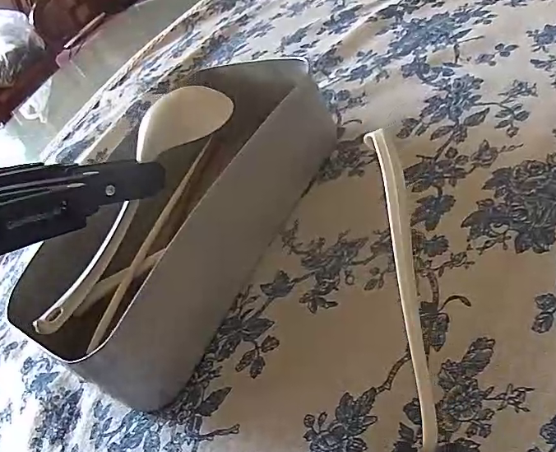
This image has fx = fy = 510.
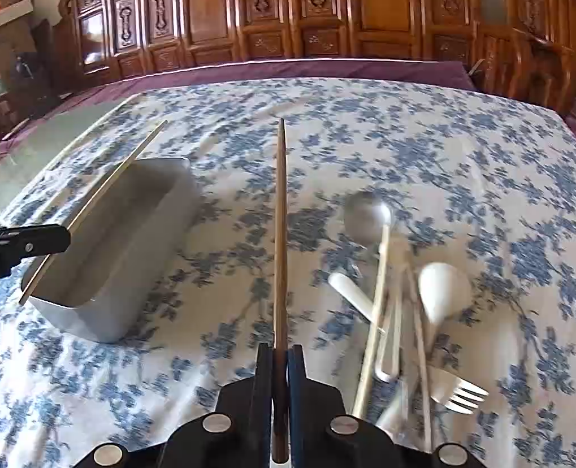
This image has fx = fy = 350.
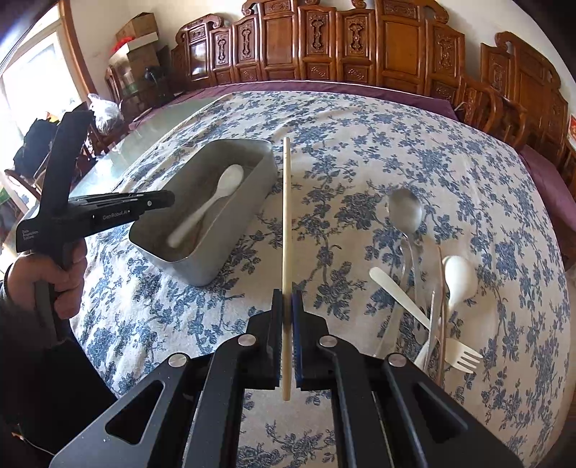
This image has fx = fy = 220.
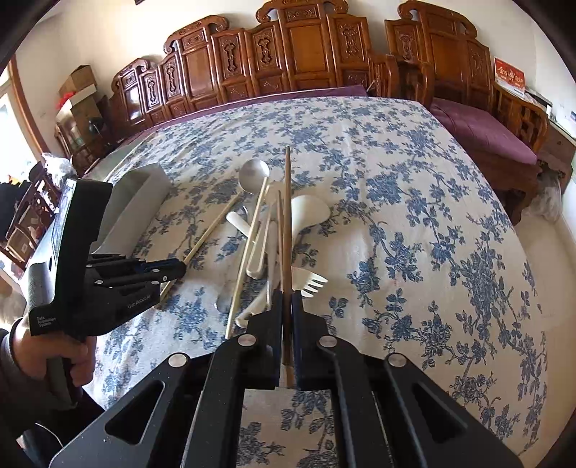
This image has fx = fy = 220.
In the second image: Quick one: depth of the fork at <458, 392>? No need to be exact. 20 cm.
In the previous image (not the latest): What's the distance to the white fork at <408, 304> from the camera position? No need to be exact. Its depth is about 18 cm.
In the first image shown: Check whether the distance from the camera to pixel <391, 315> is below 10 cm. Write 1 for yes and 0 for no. 0
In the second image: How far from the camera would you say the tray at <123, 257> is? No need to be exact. Estimated at 26 cm.
